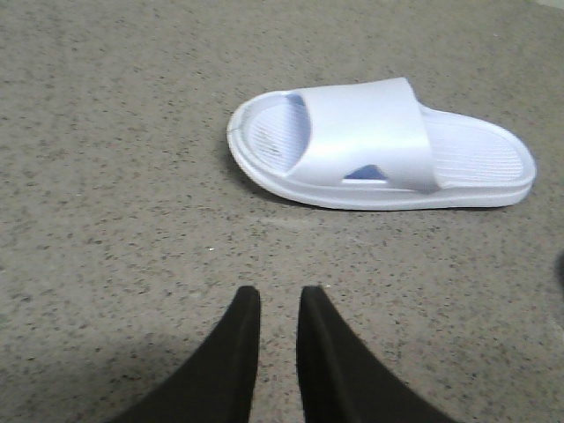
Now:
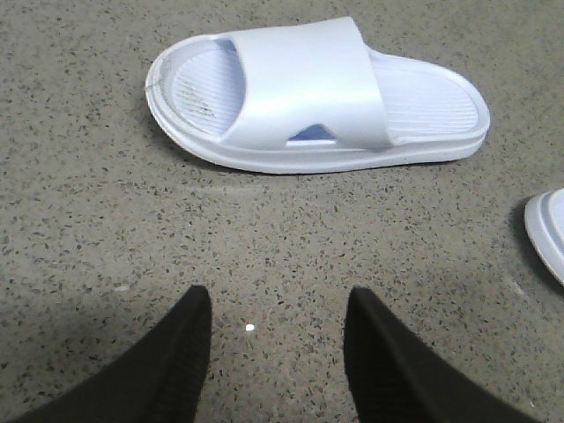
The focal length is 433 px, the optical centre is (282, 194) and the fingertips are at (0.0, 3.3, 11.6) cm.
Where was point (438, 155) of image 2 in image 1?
[484, 200]
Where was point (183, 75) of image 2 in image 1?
[258, 122]
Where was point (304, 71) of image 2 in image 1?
[361, 121]
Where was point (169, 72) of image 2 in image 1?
[248, 119]
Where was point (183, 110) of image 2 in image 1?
[257, 150]
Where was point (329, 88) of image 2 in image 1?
[382, 135]
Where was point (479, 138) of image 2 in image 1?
[525, 187]
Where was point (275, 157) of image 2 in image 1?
[331, 192]
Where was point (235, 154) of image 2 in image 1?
[297, 188]
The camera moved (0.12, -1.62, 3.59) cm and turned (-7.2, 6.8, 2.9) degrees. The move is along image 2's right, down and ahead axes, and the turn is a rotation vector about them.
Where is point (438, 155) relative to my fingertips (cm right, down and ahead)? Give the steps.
Same point in image 1: (484, 200)
Lens distortion: small
Corrected for the turn = (484, 200) rotated by (7.2, -6.8, -2.9) degrees = (424, 138)
Disparity in y = 138 - 155 = -17 px
Pixels from centre = 138 - 194 = -56 px
Depth = (focal length * move down - pixels from centre * move ahead) / disparity = (433 * (-1.62) - (-56) * 3.59) / (-17) = (-701.46 - (-201.04)) / (-17) = -500.42 / (-17) = 29.4 cm
Right of the camera = (x - centre x) * depth / focal length = (438 - 282) * 29.4 / 433 = 10.6 cm
Down from the camera = (y - centre y) * depth / focal length = (155 - 194) * 29.4 / 433 = -2.6 cm
From the fingertips = (right, down, depth) - fingertips = (10.6, -2.6, 29.4) - (0.0, 3.3, 11.6) = (10.6, -5.9, 17.8) cm
Would the fingertips close on that exact spot? no
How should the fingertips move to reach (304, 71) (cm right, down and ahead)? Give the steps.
Same point in image 1: (361, 121)
Lens distortion: small
Corrected for the turn = (361, 121) rotated by (7.2, -6.8, -2.9) degrees = (305, 62)
Disparity in y = 62 - 71 = -9 px, too small to triangulate
Depth: about 24.5 cm
Right of the camera = (x - centre x) * depth / focal length = (304 - 282) * 24.5 / 433 = 1.2 cm
Down from the camera = (y - centre y) * depth / focal length = (71 - 194) * 24.5 / 433 = -7.0 cm
From the fingertips = (right, down, depth) - fingertips = (1.2, -7.0, 24.5) - (0.0, 3.3, 11.6) = (1.2, -10.3, 12.9) cm
Would the fingertips close on that exact spot? no
